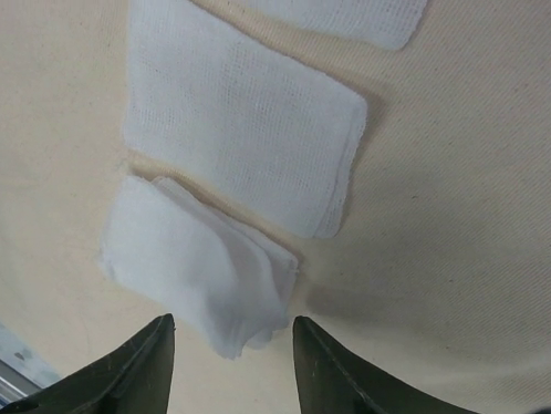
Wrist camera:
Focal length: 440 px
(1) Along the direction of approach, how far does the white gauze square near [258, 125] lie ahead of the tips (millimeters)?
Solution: 23 millimeters
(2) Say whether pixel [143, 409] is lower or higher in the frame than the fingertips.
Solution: Lower
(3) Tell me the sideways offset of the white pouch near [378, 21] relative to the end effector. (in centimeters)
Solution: 3.1 centimeters right
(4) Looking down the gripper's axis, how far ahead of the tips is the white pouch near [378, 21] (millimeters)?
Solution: 16 millimeters
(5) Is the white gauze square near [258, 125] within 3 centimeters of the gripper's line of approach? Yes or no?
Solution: No
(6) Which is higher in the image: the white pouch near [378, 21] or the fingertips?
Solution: The white pouch near [378, 21]
